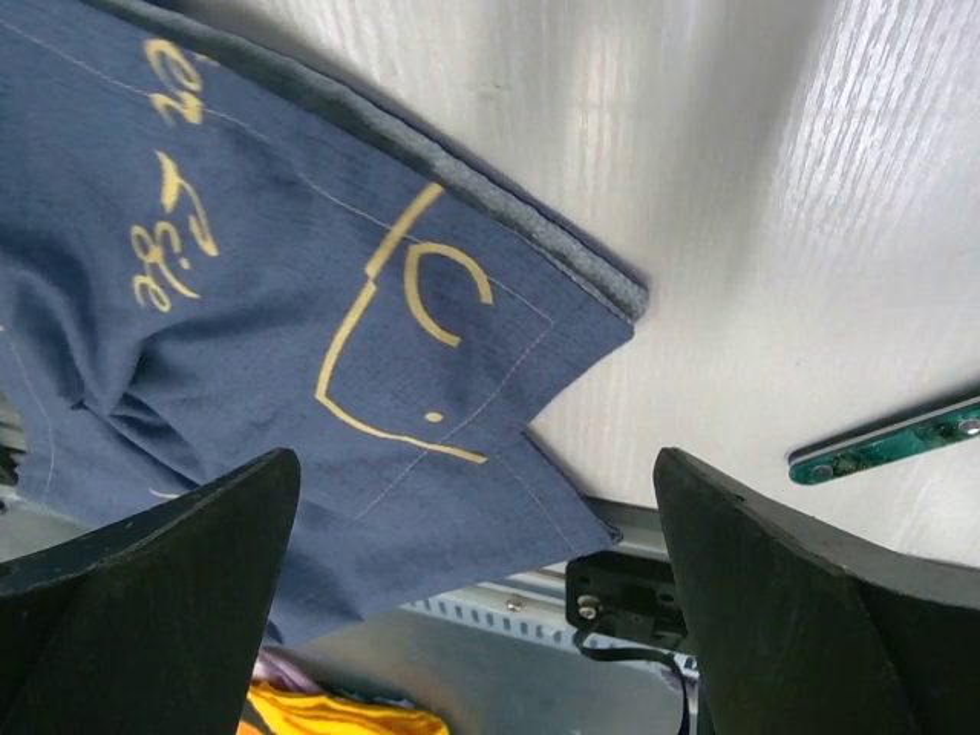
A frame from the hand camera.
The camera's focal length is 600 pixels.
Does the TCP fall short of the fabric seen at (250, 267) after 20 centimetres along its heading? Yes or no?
no
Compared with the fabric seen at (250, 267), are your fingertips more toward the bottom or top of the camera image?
bottom
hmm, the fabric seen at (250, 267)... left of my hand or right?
left
